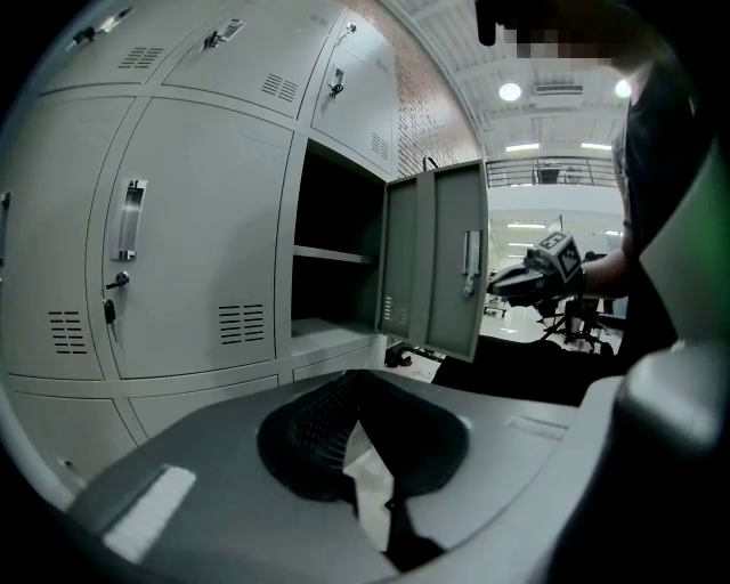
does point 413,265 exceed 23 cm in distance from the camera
Yes
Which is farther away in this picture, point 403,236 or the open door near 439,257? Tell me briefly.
It's point 403,236.
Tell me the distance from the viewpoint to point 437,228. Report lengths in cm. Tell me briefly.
Maybe 35.3 cm.
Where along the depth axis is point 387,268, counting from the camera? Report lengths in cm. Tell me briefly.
Close to 45.7 cm.
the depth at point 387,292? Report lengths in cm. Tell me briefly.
Maybe 45.5 cm.
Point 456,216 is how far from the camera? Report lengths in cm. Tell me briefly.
I'd say 32.4 cm.
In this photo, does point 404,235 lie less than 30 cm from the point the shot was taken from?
No
